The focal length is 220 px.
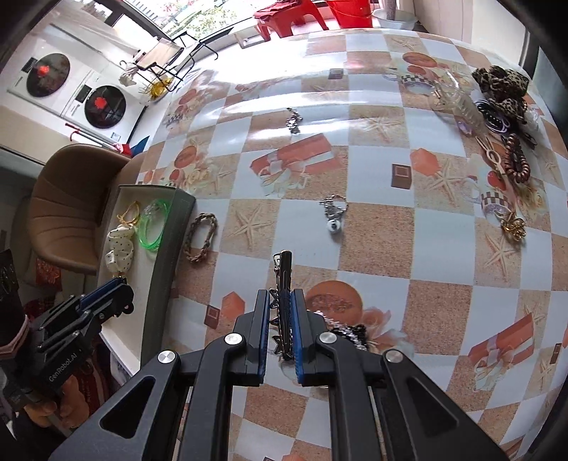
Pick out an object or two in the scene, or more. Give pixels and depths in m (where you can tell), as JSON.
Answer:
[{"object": "black metal hair clip", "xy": [283, 283], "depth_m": 0.128}, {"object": "brown chair", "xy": [64, 209]}, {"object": "silver charm", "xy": [333, 212], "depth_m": 0.199}]

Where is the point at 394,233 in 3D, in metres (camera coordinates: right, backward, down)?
(0.102, -0.173, -0.008)

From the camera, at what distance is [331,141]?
21.3 centimetres

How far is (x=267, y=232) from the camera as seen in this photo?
0.731 feet

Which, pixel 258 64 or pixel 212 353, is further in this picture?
pixel 258 64

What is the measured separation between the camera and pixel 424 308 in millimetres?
150

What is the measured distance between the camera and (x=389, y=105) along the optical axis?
193 mm

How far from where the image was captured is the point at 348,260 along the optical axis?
18.6 cm

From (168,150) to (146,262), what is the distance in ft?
0.667

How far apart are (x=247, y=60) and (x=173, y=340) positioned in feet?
1.605

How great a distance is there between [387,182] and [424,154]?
55 millimetres

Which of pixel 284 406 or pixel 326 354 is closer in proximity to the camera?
pixel 326 354

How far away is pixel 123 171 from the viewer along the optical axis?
66.5 centimetres

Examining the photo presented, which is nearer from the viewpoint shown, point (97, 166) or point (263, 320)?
point (263, 320)

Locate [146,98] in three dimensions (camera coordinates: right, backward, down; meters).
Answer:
(-1.485, -1.712, -1.615)

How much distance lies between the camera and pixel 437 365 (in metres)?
0.132

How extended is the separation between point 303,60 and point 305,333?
0.364 m

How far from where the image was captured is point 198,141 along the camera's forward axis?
0.997 ft
